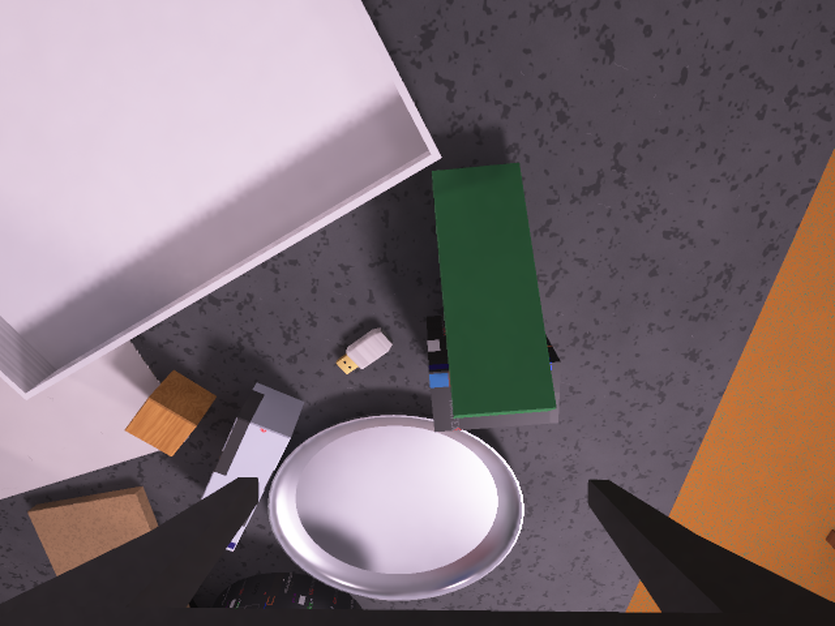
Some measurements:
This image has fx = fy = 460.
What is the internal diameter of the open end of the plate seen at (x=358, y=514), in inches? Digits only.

8.2

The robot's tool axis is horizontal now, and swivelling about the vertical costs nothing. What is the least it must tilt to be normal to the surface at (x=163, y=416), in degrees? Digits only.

88

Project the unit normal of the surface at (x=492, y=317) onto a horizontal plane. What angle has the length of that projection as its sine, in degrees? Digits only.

40

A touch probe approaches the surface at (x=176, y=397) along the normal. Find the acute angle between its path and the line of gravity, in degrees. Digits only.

90

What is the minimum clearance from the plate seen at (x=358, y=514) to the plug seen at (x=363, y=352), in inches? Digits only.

1.4

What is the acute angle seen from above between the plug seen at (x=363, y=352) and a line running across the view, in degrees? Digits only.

38

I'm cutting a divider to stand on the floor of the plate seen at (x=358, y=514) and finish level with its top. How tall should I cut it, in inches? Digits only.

0.5

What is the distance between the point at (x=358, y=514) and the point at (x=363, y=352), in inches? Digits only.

6.5

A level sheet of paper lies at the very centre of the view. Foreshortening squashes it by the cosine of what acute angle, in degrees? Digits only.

25

